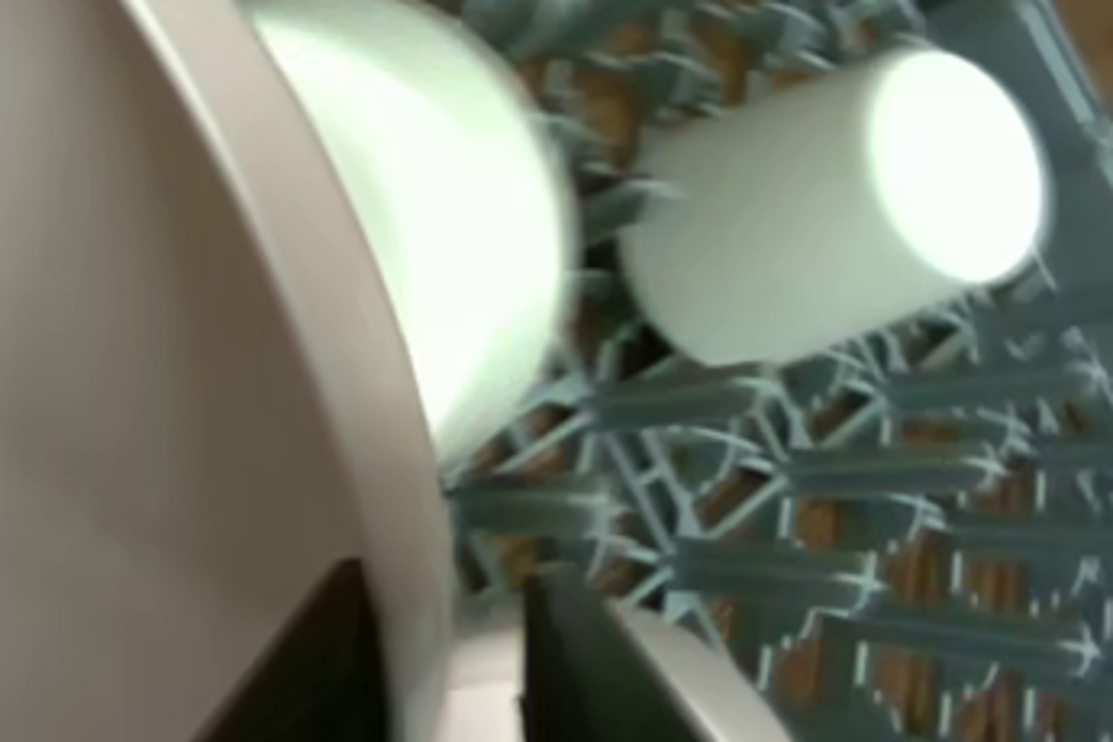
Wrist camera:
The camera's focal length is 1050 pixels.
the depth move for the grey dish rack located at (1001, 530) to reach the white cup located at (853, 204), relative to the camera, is closer
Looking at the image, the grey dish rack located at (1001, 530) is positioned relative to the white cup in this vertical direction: down.
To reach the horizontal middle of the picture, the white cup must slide left.
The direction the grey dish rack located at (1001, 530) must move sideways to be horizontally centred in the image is left.
